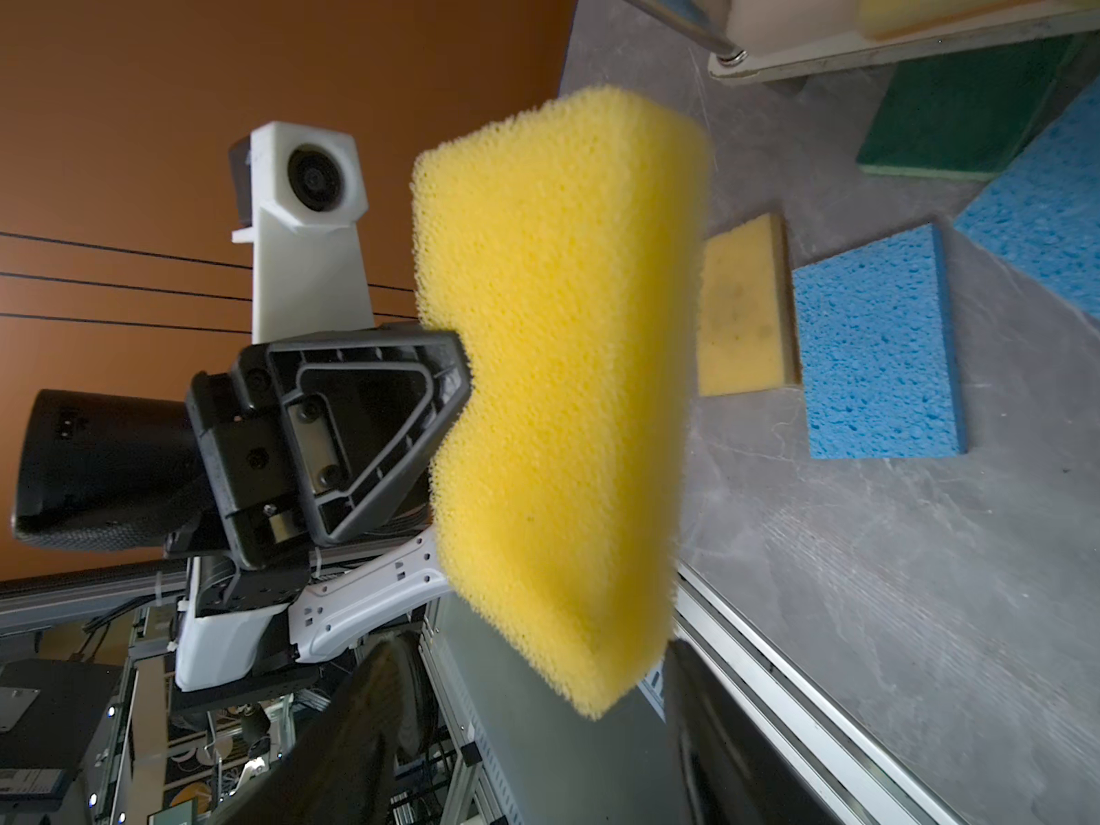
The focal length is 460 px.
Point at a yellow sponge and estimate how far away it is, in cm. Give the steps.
Position in the image: (557, 204)
Endpoints: (522, 653), (567, 97)
Span in the image = √((567 - 522)² + (653 - 97)²) = 558 px
Actual span ≈ 10.8 cm
Distance = focal length × actual span / span in the image = 460 × 10.8 / 558 = 8.9 cm
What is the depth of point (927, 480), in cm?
26.6
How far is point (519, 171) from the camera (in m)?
0.09
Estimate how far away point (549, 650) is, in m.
0.10
